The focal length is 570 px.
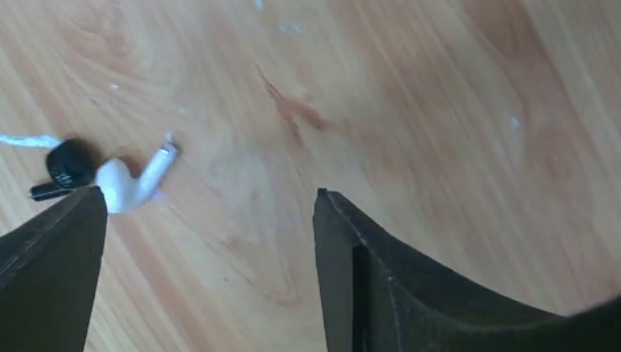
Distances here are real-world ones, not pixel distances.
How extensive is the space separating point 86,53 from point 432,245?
0.423ft

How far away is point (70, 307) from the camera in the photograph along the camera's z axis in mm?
110

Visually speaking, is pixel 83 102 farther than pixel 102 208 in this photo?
Yes

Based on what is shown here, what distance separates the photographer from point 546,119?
0.17 m

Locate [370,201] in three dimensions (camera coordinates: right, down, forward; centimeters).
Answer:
(1.8, 0.8, 18.7)

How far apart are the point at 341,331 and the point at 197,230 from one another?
109mm

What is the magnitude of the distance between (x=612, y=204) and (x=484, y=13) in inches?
2.68

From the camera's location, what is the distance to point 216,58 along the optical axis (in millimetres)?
174

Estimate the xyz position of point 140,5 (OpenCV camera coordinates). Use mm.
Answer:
(-53, -53, 170)

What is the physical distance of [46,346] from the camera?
0.10 m

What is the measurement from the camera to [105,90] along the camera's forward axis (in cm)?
18.2

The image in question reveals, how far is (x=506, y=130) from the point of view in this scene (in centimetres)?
17.4

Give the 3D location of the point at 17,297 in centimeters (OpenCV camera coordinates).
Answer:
(-4.5, 1.9, 8.3)

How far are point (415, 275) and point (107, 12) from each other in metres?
0.13

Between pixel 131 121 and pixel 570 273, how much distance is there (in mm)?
147

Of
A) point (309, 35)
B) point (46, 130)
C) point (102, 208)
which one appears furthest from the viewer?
point (46, 130)

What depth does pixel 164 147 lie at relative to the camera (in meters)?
0.19

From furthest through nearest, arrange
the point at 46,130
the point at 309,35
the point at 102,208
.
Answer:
the point at 46,130 > the point at 309,35 > the point at 102,208

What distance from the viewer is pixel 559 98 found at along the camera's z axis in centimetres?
16.9

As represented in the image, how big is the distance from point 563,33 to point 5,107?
0.18 m

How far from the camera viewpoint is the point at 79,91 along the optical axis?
7.20 inches

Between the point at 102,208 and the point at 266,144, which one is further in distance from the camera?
the point at 266,144

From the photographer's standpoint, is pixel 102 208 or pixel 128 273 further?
pixel 128 273
